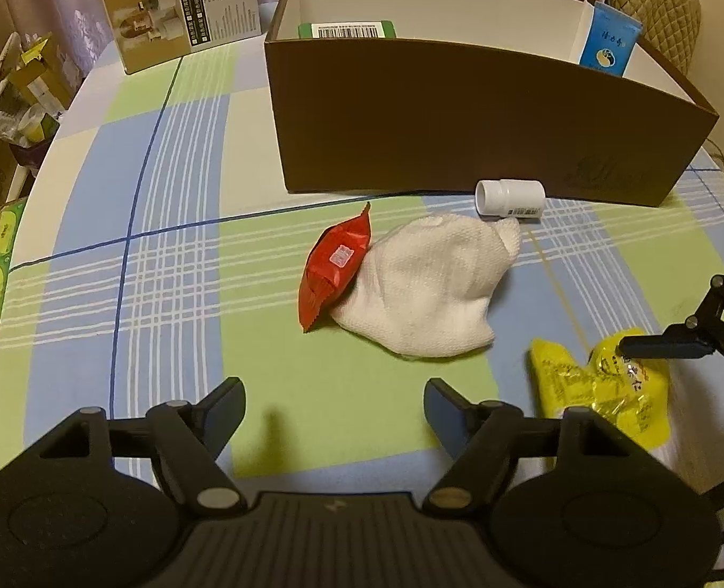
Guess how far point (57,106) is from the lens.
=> 662 millimeters
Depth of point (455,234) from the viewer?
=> 189 millimeters
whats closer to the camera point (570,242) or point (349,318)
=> point (349,318)
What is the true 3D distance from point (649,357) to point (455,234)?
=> 132 millimeters
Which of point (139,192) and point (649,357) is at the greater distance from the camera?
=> point (139,192)
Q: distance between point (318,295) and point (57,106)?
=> 954 millimeters
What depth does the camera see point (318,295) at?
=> 198 millimeters
